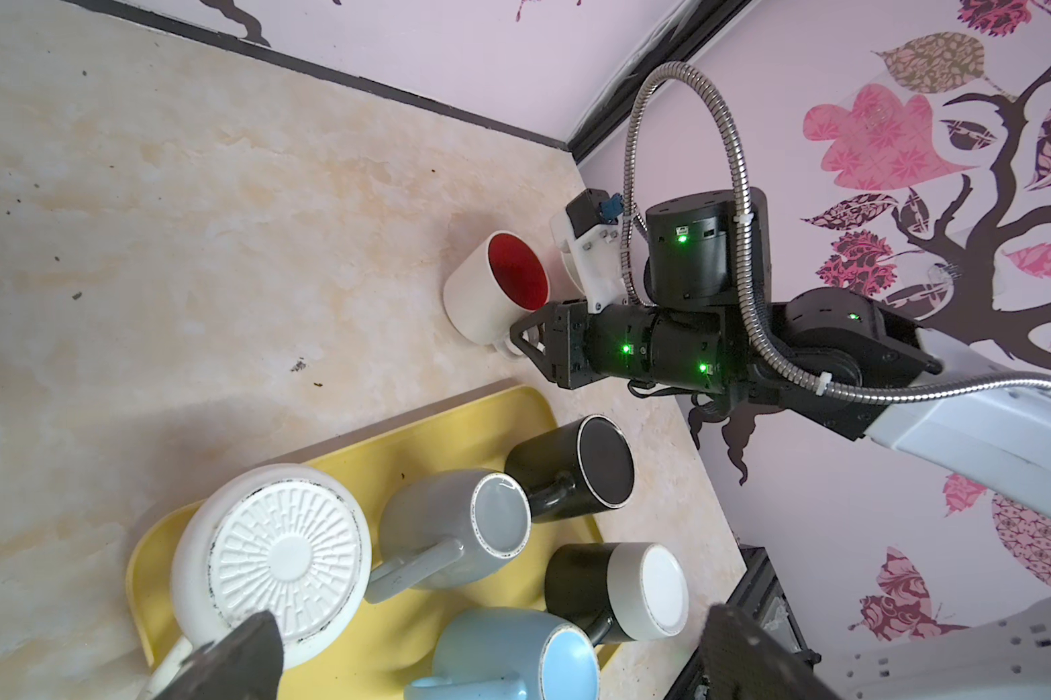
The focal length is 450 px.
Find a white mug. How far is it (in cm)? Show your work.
Pixel: (495, 289)
Opposite edges: (474, 342), (519, 238)
Size in the image = √((519 - 474)² + (342 - 238)²) = 113 px
Actual size ≈ 11.1 cm
Distance from the camera = focal length × actual size / size in the image = 450 × 11.1 / 113 = 44.2 cm
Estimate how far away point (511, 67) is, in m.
0.634
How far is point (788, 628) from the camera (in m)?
0.696
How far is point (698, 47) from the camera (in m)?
0.695
